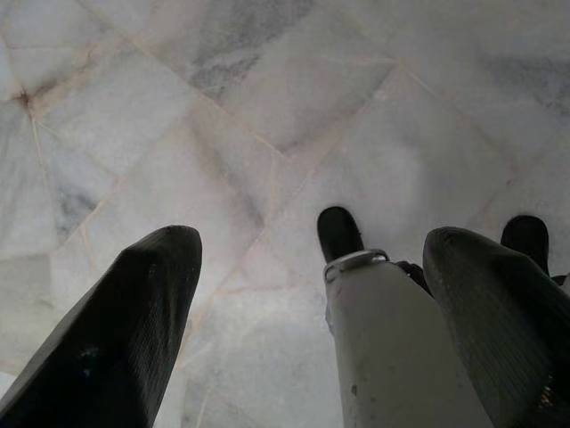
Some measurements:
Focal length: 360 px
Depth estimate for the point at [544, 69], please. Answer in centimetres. Roughly 61 centimetres from the viewpoint.
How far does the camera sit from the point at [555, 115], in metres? About 0.61 metres from the camera.
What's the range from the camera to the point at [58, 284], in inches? 29 inches, roughly.
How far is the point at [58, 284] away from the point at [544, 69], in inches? Just about 39 inches.
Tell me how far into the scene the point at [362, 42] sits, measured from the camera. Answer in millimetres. Maybe 646 millimetres.
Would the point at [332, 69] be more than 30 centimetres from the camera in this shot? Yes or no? yes
